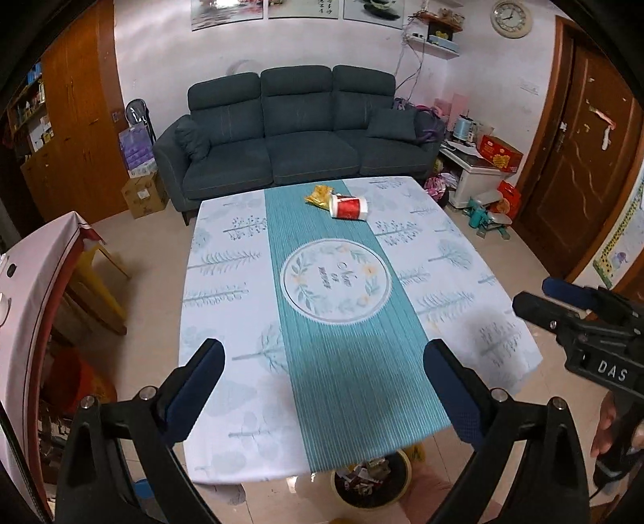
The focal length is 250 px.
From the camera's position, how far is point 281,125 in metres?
1.723

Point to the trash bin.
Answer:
[370,484]

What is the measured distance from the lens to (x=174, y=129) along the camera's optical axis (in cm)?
127.8

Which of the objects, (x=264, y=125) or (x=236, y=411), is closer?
(x=236, y=411)

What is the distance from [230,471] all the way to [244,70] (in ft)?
7.760

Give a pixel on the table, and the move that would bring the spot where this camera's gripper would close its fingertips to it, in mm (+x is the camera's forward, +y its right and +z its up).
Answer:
(226, 258), offset (355, -195, 64)

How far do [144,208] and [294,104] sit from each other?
59.04 inches

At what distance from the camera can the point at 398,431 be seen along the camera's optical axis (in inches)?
11.02

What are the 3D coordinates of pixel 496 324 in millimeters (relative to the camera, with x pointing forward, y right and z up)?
(386, 343, -100)

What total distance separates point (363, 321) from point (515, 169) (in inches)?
81.82

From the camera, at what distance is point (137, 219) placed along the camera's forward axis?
166.8 cm

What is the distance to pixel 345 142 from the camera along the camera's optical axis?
64.32 inches

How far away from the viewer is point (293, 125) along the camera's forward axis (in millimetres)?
1734

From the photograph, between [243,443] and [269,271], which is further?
[269,271]

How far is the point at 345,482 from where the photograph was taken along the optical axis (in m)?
0.604

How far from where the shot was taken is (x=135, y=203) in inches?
62.18

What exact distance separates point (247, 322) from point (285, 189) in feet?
1.343

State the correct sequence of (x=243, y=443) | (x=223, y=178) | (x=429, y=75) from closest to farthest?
1. (x=243, y=443)
2. (x=223, y=178)
3. (x=429, y=75)

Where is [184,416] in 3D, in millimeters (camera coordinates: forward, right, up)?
(68, -49, -52)

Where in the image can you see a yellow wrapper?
(319, 196)
